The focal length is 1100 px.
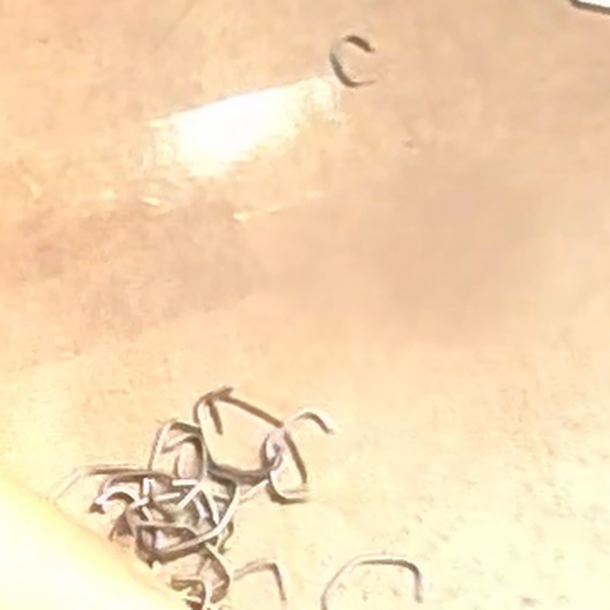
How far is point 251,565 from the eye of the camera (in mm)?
317

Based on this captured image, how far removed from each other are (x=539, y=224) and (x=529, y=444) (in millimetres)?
82

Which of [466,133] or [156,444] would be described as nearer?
[156,444]

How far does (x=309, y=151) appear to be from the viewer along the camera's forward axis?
0.384m

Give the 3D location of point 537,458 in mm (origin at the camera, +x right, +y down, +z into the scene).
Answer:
(72, 47, 345)

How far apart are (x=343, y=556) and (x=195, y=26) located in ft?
0.659

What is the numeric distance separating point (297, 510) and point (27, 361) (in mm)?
95

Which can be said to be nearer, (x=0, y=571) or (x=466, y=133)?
(x=0, y=571)

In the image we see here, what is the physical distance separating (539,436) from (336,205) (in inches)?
4.01

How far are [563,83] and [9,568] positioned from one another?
290mm

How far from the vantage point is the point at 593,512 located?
1.111 feet

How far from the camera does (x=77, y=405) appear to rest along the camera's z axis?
33.3 centimetres

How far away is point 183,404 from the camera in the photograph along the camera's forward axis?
1.108ft

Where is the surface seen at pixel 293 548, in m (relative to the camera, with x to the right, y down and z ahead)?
(-0.003, 0.071, 0.321)

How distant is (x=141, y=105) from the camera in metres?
0.388

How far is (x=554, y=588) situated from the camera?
325 mm

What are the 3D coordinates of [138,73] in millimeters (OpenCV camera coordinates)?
(-59, -82, 393)

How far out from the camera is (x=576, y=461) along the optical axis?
346mm

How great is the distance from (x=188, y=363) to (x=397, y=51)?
14.8 cm

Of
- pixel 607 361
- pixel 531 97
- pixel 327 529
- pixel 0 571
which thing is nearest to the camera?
pixel 0 571

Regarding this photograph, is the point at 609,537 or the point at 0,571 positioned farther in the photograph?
the point at 609,537

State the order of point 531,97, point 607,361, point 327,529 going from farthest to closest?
1. point 531,97
2. point 607,361
3. point 327,529

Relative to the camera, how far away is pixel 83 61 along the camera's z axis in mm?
391
